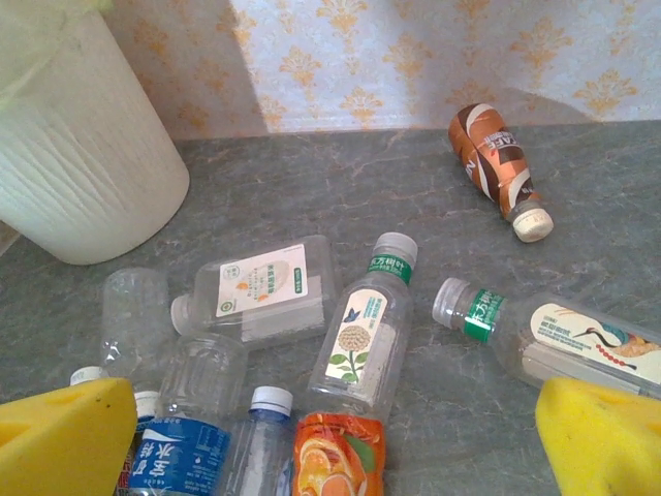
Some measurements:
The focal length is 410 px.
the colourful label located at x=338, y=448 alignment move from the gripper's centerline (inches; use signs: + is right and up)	+0.1, -6.2
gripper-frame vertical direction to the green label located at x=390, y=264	down
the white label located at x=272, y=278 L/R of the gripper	left
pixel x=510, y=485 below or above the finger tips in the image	below
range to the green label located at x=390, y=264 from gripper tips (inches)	10.5
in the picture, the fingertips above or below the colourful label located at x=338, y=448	above
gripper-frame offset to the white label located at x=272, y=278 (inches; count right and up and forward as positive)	-2.3, -4.7, +10.0
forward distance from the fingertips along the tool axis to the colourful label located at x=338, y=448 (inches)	4.2
